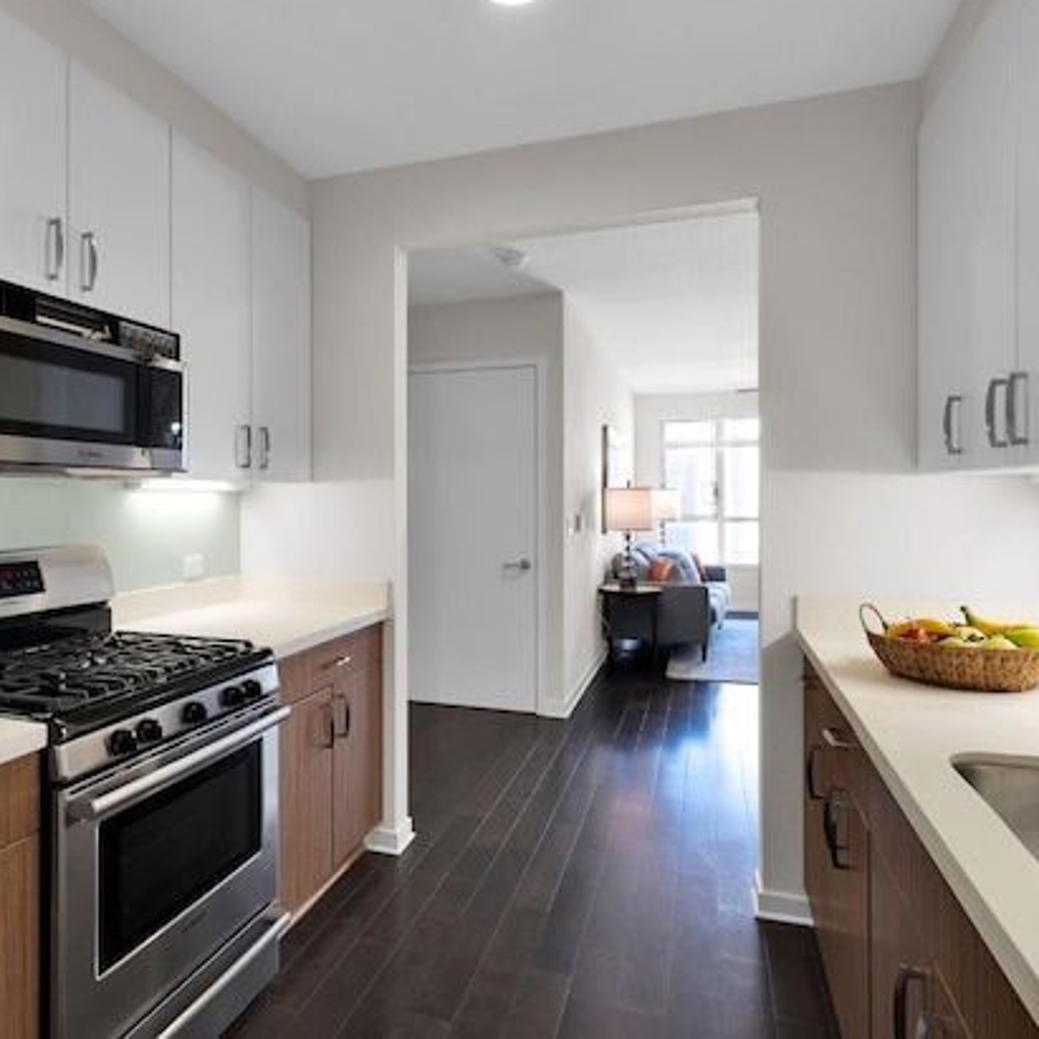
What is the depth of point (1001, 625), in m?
1.904
